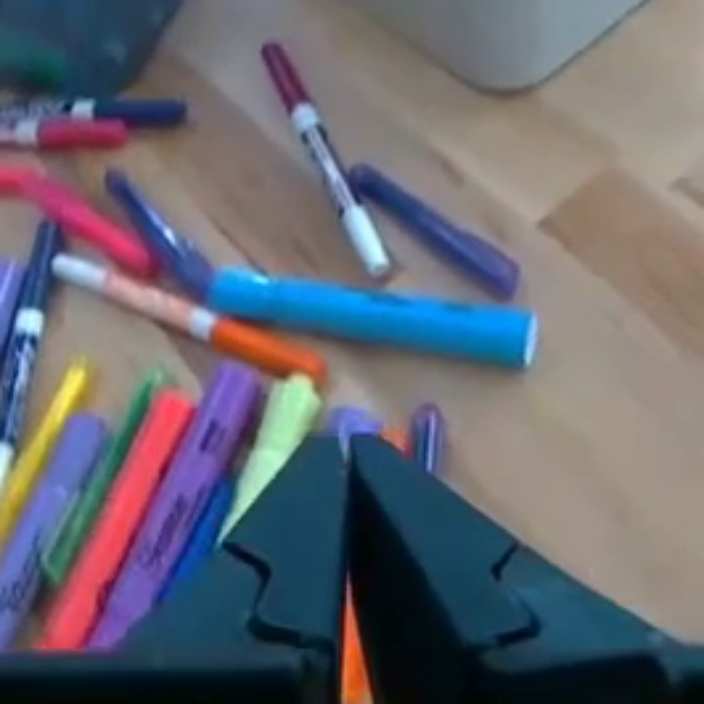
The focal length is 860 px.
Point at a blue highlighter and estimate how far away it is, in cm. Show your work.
Pixel: (445, 329)
Opposite edges: (207, 293), (535, 340)
Apparent size = sqrt((535 - 207)^2 + (340 - 293)^2) = 331 px
Real size ≈ 12.1 cm
Depth = focal length * real size / apparent size = 860 * 12.1 / 331 = 31.4 cm
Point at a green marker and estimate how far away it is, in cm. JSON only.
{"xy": [86, 506], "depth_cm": 30.4}
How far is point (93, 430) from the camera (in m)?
0.316
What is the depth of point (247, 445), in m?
0.305
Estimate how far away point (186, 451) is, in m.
0.297
